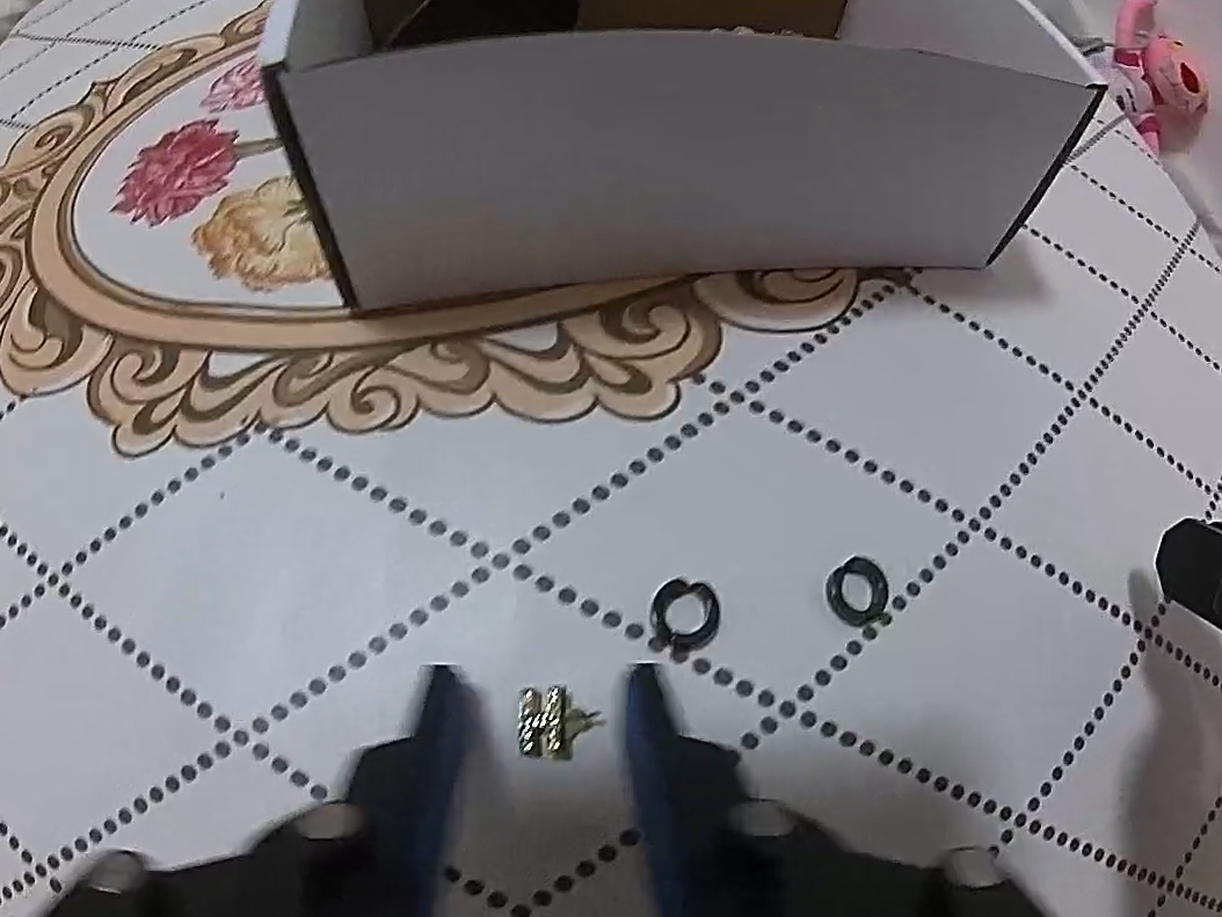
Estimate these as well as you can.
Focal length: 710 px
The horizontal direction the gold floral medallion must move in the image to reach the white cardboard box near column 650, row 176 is right.
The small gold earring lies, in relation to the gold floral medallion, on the right side of it in the image.
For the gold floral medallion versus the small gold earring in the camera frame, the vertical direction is up.
